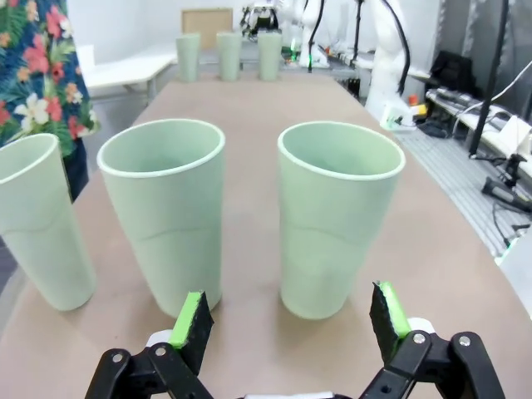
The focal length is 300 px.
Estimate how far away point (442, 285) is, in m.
0.302
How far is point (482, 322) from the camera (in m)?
0.253
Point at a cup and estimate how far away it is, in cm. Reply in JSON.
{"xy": [329, 183], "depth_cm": 16.9}
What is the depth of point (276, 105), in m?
0.760
